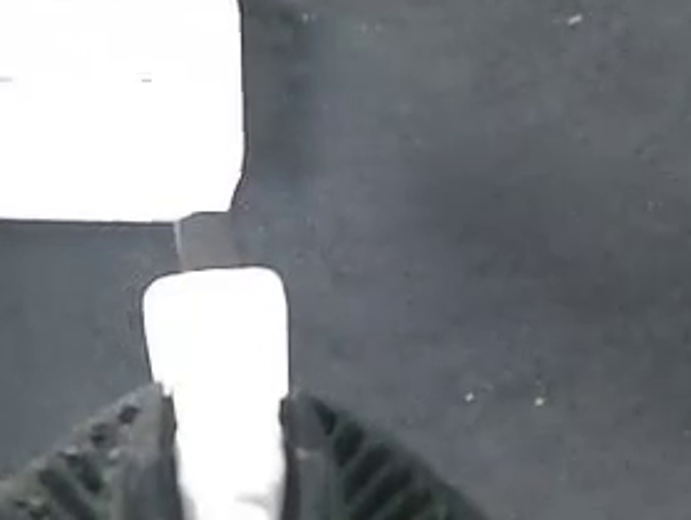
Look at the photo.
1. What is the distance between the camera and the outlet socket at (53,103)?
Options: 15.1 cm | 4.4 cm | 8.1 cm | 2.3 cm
15.1 cm
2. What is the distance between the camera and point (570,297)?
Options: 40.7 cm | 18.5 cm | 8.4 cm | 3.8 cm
18.5 cm
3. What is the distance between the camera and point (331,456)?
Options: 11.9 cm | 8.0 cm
11.9 cm
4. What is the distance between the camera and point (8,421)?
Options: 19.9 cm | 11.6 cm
19.9 cm
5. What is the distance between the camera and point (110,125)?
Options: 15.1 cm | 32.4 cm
15.1 cm
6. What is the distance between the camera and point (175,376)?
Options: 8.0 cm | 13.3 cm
13.3 cm
